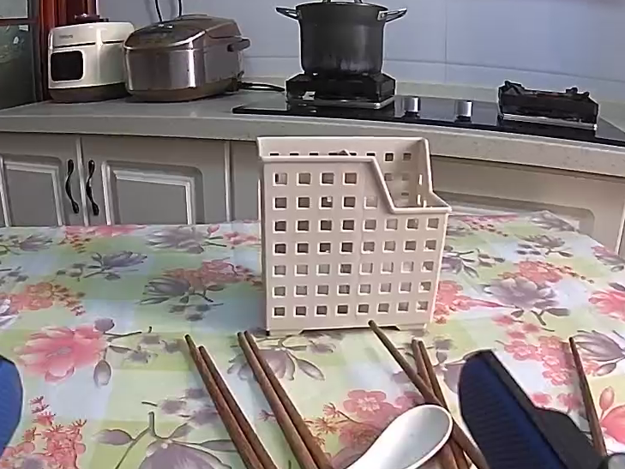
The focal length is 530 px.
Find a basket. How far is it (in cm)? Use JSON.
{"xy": [355, 221], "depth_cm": 38.9}
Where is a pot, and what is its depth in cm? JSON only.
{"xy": [340, 35], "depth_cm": 106.8}
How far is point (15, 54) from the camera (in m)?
1.629
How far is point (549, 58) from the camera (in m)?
1.184
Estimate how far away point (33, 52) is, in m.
1.692
